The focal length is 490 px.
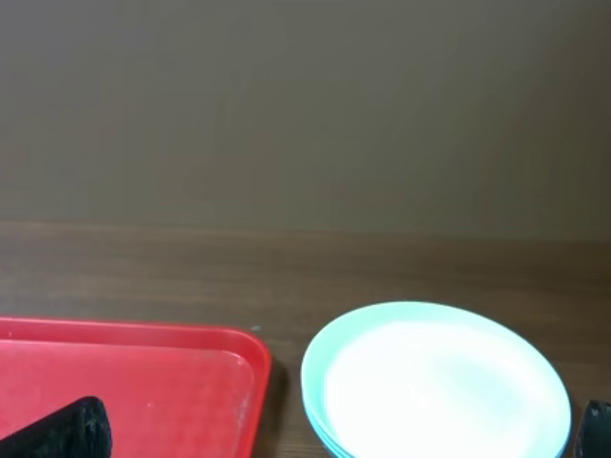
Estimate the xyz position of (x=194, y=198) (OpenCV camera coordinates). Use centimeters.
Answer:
(-13.7, -3.7, 62.5)

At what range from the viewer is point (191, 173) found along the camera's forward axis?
2.006ft

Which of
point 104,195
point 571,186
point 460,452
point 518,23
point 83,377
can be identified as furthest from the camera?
point 104,195

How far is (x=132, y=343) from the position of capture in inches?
16.21

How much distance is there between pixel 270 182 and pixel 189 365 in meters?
0.277

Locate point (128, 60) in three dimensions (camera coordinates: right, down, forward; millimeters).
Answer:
(-195, -186, 561)

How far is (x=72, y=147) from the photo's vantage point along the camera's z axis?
612 mm

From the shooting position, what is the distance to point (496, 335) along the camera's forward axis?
15.02 inches

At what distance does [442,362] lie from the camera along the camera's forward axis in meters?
0.379

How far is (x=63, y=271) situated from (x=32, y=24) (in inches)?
10.62

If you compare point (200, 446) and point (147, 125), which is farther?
point (147, 125)

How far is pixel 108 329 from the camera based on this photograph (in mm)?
416

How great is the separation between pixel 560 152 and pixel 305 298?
0.349m

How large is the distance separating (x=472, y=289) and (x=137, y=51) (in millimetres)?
446

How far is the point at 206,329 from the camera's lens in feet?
1.341

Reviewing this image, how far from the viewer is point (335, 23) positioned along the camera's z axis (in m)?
0.523

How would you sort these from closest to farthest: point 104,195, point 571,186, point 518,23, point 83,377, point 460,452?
point 460,452
point 83,377
point 518,23
point 571,186
point 104,195

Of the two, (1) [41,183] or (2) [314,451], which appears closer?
(2) [314,451]

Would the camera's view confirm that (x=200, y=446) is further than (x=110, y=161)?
No

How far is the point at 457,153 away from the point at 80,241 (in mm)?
463

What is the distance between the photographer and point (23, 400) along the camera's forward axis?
35.6 centimetres

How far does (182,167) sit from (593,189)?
505 millimetres

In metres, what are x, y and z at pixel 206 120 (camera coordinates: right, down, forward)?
(-0.114, -0.126, 0.581)
